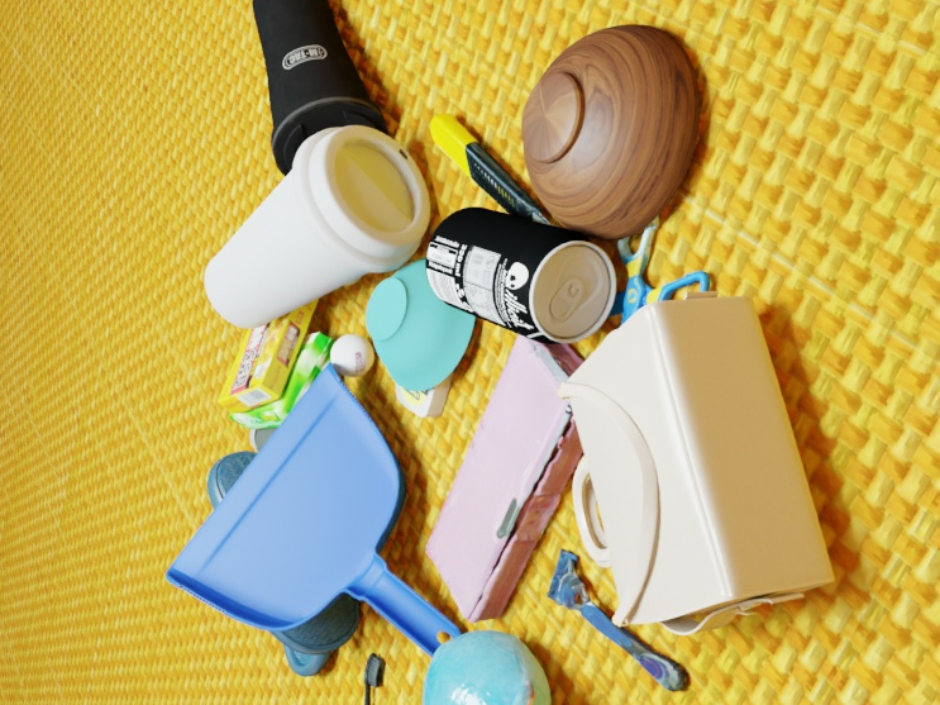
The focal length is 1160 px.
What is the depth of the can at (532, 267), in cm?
83.8
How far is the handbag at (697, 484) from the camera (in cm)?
73.8
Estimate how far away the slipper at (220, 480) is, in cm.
110.8
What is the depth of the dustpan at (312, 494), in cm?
101.8
